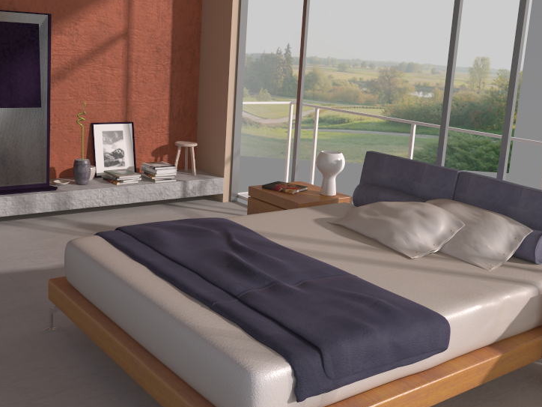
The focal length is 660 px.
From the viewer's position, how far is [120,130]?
22.5 feet

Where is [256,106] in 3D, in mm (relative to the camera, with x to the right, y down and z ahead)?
(-526, -3480, 23788)

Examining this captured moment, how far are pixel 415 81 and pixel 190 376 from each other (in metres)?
22.0

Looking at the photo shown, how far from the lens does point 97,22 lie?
647 centimetres

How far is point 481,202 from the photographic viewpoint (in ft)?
13.9

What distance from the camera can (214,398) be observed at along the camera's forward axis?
2562 mm

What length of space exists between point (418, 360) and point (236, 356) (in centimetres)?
87

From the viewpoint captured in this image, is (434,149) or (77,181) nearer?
(77,181)

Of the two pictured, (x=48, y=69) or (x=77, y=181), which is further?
(x=77, y=181)

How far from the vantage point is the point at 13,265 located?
487 cm

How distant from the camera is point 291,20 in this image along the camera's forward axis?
23055 millimetres

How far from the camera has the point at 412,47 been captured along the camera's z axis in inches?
911

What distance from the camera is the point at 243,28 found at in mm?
6824

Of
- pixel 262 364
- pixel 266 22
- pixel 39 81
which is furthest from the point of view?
pixel 266 22

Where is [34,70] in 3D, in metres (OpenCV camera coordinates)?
(-2.09, -1.17, 5.79)

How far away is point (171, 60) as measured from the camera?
7064mm

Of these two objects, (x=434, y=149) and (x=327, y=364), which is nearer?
(x=327, y=364)

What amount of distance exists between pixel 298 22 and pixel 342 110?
17.1 metres

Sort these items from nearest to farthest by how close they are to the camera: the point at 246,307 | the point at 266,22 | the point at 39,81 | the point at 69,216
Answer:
the point at 246,307, the point at 39,81, the point at 69,216, the point at 266,22

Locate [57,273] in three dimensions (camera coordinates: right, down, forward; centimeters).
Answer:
(-154, 50, 476)

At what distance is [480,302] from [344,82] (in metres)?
20.9

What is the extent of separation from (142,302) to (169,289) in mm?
145

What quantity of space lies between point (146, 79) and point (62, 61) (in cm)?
92
